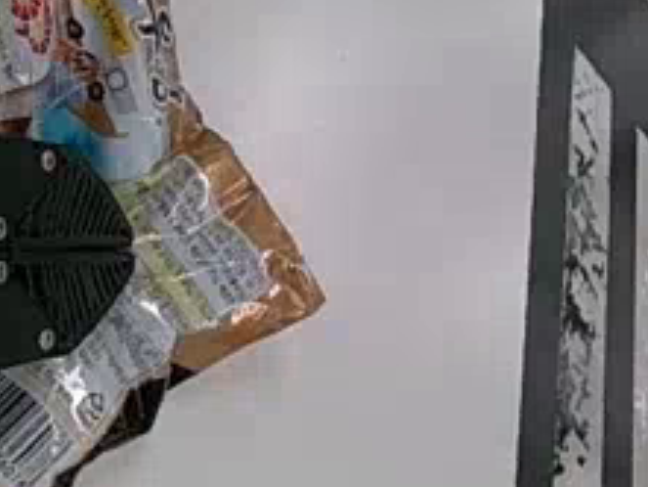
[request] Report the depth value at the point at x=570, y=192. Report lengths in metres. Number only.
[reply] 2.25
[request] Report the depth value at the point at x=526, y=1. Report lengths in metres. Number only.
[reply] 0.50
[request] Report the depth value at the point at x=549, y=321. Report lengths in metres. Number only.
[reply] 2.04
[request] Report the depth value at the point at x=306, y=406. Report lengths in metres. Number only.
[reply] 0.30
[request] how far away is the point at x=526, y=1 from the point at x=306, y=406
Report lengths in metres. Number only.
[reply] 0.37
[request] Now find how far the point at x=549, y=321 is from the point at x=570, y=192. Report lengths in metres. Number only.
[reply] 0.50
